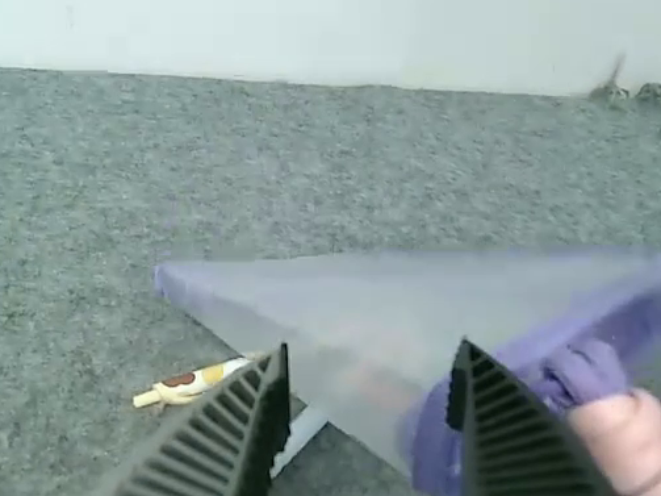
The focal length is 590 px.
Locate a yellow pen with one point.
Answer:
[196,386]

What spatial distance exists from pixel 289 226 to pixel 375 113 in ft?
0.565

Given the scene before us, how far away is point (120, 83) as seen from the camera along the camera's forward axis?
439 mm

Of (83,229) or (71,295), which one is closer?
(71,295)

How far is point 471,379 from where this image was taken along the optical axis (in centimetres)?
11.1

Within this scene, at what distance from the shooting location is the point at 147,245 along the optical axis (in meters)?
0.337

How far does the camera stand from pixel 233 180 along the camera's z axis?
1.297 ft

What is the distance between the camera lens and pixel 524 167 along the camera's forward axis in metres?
0.506

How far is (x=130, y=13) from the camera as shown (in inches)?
16.65

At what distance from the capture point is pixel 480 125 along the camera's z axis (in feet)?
1.762

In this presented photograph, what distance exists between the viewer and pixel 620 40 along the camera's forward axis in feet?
1.990

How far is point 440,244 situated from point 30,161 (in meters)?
0.263

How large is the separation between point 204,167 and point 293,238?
81 mm

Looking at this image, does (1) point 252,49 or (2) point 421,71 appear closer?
(1) point 252,49

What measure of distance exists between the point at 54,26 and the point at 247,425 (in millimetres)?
402

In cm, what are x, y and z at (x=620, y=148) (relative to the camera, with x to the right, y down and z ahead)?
(28.2, -9.7, 57.8)

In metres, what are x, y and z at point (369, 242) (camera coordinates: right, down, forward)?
(0.026, -0.003, 0.388)

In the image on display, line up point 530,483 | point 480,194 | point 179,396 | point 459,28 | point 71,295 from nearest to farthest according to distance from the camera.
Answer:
point 530,483
point 179,396
point 71,295
point 480,194
point 459,28
